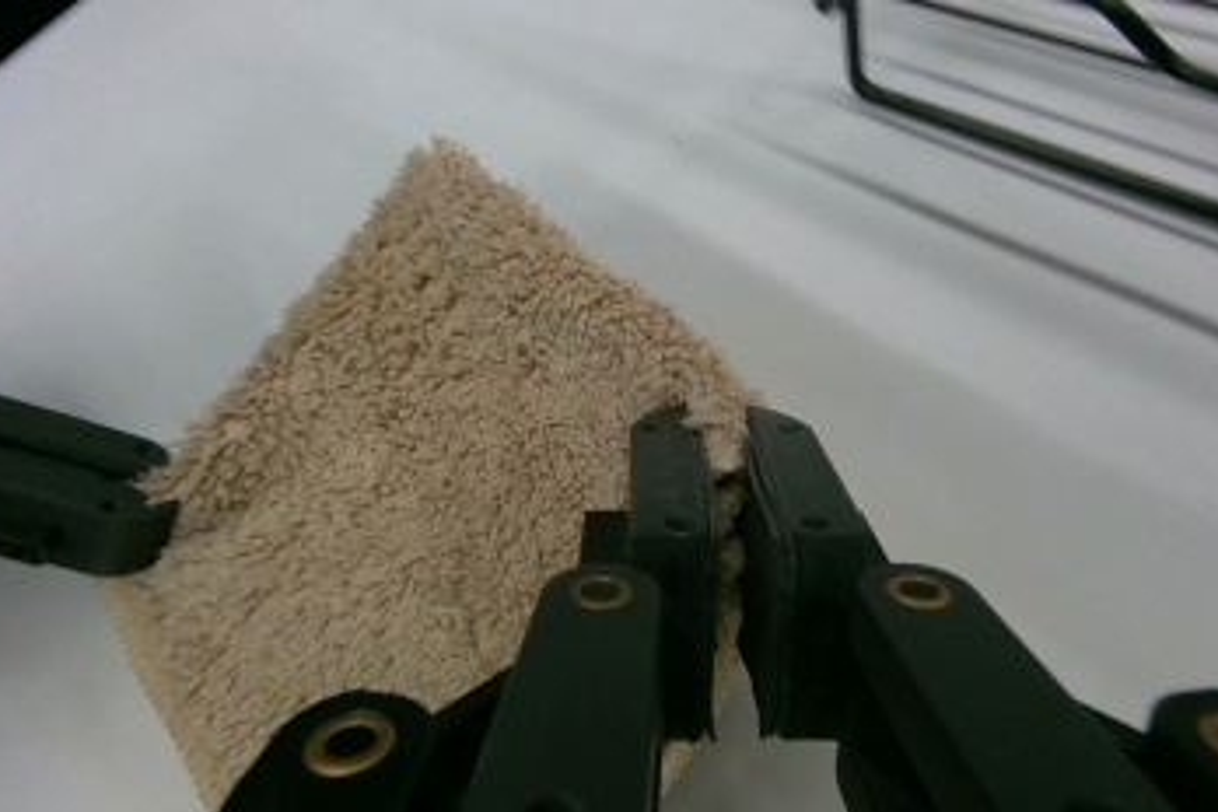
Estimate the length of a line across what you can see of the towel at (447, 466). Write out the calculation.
True size ≈ 13.0 cm
Opposite edges: (192, 780), (608, 270)
Size in pixels = √((608 − 192)² + (780 − 270)²) = 658 px
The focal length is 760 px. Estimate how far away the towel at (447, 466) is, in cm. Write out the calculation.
Distance = focal length × true size / size in pixels = 760 × 13.0 / 658 = 15.0 cm
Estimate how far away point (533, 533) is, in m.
0.15
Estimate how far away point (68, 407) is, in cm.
23.5
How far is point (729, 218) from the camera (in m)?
0.20
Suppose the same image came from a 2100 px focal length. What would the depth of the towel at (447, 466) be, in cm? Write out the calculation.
Distance = focal length × true size / size in pixels = 2100 × 13.0 / 658 = 41.5 cm
